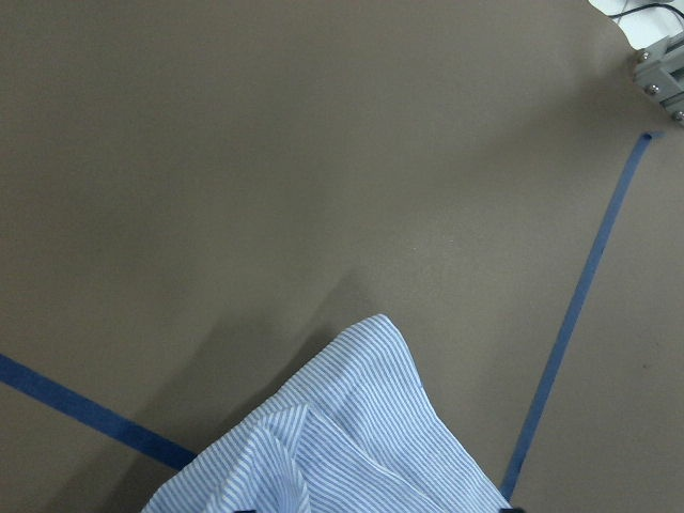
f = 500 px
Tell which is farther away: pixel (486,338) or pixel (26,376).
=> pixel (486,338)
Tell which is farther away: pixel (664,418) or pixel (315,406).
=> pixel (664,418)
Tell which is farther away: pixel (481,496) or pixel (28,358).
=> pixel (481,496)
What's the camera's distance to pixel (300,399) (inches)?
=> 9.4 inches
